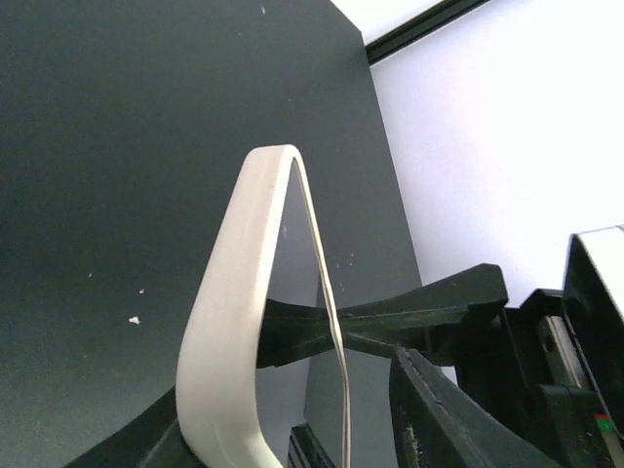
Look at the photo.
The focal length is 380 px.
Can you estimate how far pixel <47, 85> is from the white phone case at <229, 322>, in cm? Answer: ~23.2 cm.
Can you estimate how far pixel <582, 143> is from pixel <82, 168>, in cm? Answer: ~65.2 cm.
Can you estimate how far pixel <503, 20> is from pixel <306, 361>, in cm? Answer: ~64.7 cm.
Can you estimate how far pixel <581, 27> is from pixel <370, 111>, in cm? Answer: ~33.7 cm.
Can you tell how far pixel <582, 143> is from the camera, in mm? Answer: ~571 mm.
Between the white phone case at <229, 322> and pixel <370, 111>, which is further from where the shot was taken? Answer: Pixel <370, 111>.
